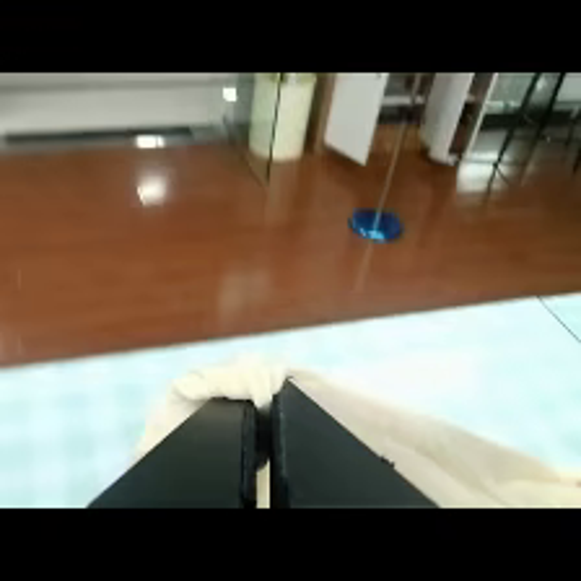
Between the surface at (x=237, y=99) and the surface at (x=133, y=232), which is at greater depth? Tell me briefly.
The surface at (x=237, y=99) is deeper.
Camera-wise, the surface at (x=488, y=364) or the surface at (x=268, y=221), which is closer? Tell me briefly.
The surface at (x=488, y=364) is nearer the lens.
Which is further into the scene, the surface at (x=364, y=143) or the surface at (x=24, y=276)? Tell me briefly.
The surface at (x=364, y=143) is farther.
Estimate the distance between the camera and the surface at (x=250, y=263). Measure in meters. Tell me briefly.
2.22 m or so.
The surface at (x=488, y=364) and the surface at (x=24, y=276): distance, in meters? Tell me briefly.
1.57 m or so.
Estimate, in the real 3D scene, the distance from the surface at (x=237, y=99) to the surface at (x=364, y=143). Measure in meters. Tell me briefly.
It's about 0.59 m.
